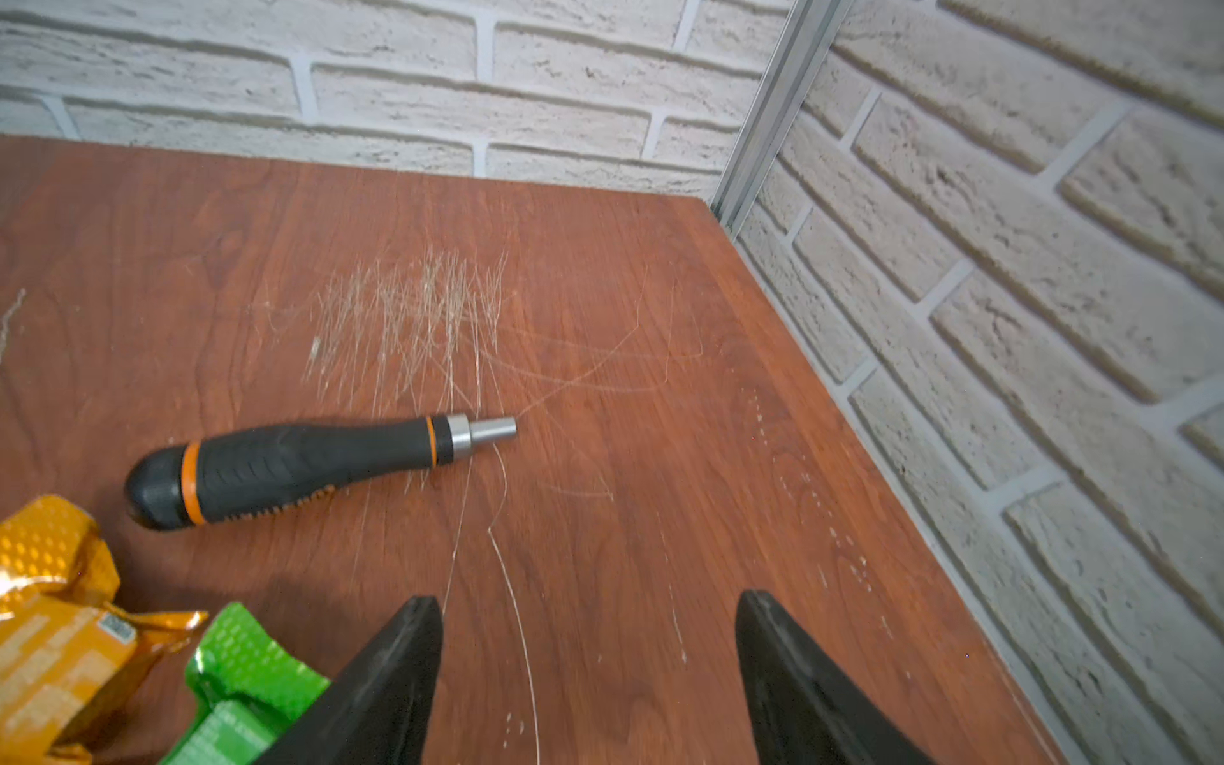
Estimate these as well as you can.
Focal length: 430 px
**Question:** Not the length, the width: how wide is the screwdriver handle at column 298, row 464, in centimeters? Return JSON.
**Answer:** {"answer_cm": 3.2}

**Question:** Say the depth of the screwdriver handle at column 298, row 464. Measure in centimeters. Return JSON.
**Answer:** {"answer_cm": 17.5}

